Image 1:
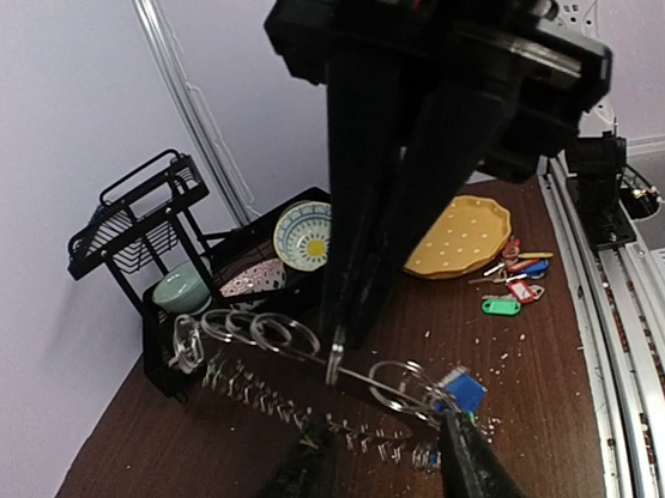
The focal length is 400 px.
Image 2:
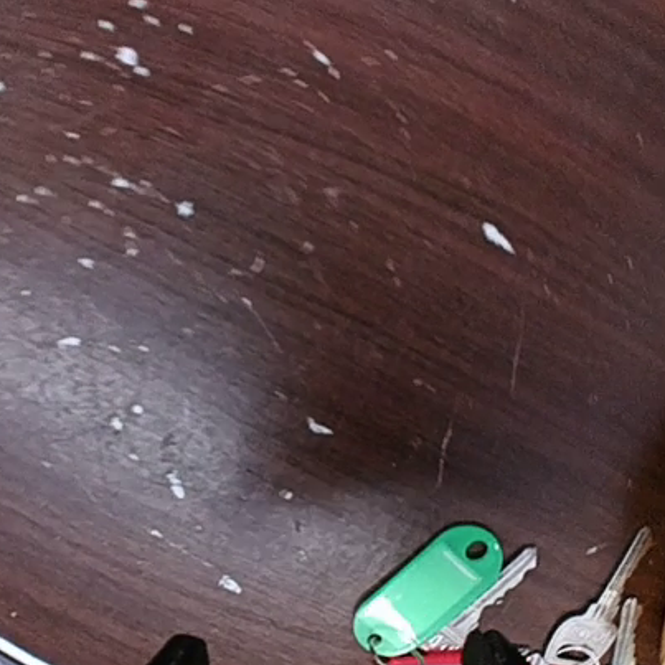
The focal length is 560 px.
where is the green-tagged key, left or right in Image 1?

right

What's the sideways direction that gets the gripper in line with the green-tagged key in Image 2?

right

